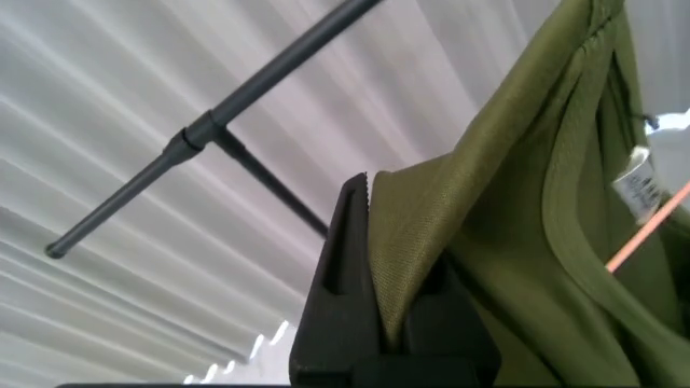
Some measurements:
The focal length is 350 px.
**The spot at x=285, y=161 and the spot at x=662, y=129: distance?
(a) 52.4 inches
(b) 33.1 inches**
(a) 52.4 inches

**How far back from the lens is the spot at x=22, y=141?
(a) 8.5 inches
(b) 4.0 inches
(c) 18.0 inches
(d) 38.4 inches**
(d) 38.4 inches

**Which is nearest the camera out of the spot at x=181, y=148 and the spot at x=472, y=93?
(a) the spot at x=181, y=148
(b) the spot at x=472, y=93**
(a) the spot at x=181, y=148

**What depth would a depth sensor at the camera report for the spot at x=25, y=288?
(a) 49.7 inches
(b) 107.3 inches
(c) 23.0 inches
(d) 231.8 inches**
(a) 49.7 inches

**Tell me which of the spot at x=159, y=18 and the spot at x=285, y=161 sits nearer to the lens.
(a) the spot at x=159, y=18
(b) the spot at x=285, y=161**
(a) the spot at x=159, y=18

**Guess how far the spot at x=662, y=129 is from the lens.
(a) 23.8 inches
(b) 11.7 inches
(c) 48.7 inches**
(c) 48.7 inches

